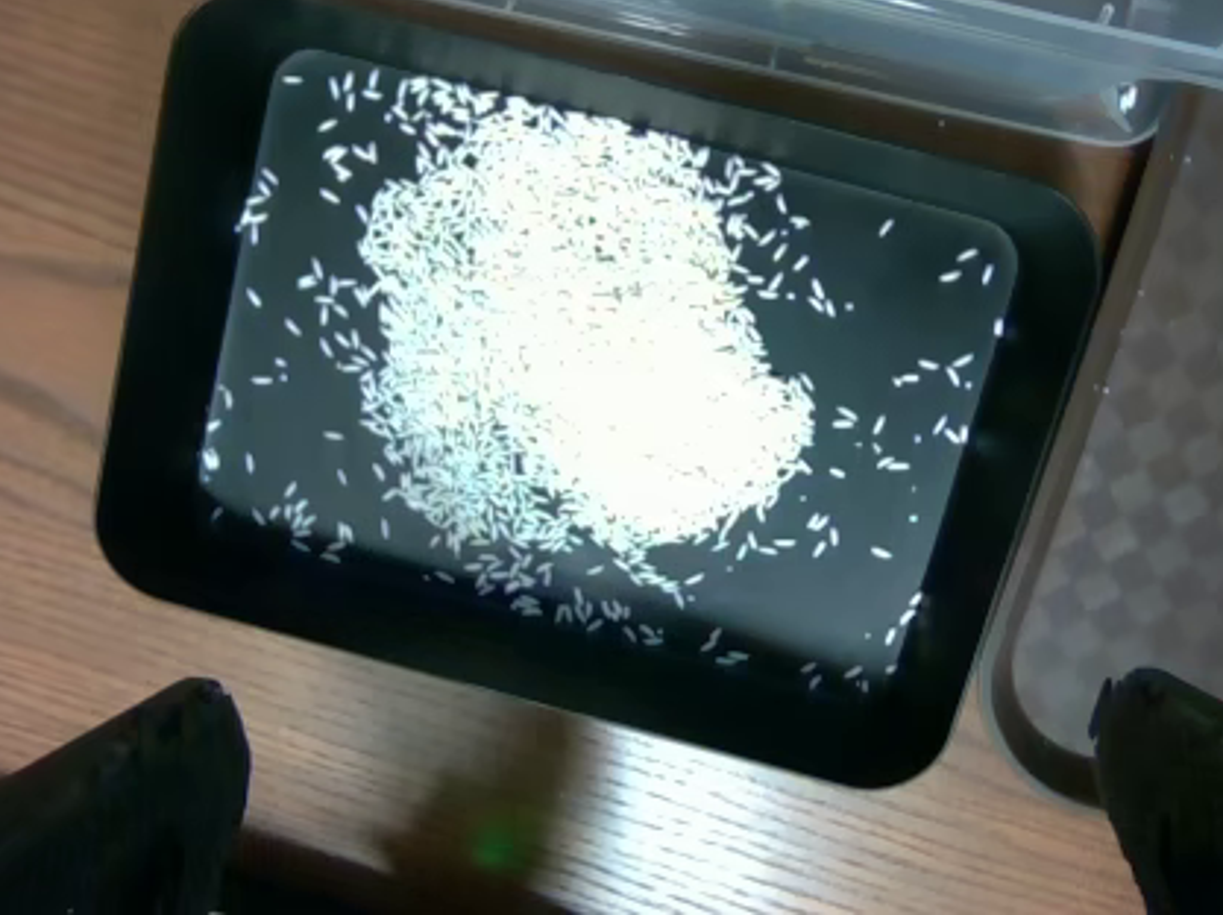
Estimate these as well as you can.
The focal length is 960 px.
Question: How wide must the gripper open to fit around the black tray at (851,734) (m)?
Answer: 0.198 m

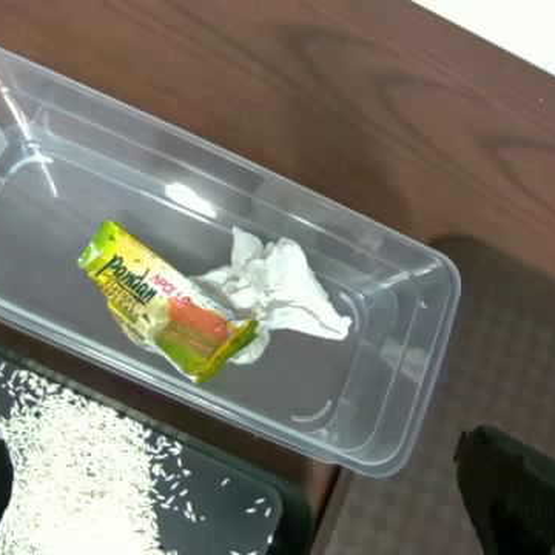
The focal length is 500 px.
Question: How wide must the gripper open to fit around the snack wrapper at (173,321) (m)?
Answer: 0.054 m

